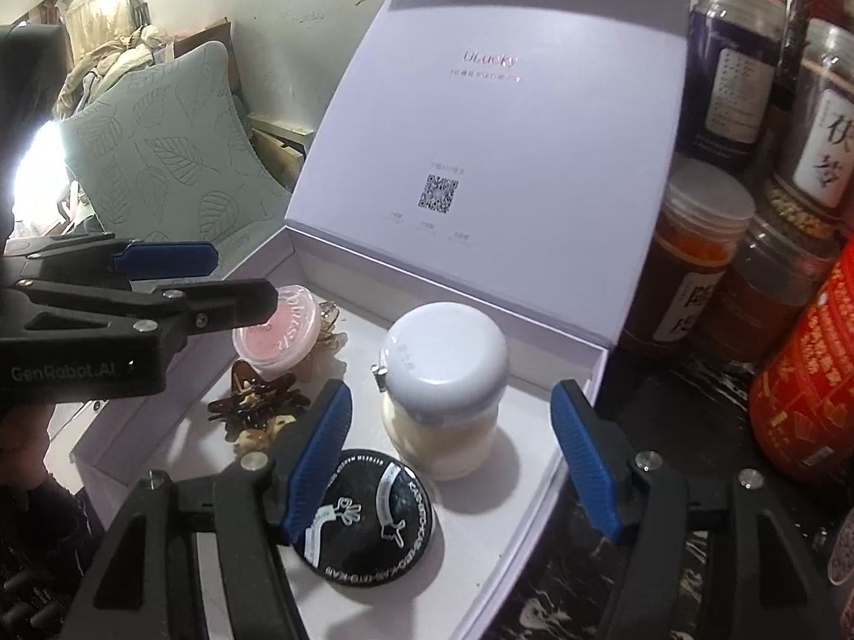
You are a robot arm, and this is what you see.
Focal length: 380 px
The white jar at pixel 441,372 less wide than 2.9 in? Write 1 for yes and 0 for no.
1

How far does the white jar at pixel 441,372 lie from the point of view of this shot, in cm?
12.9 cm

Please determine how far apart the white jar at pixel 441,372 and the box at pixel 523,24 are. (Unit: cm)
20.7 cm

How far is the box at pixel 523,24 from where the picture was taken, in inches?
7.5 in

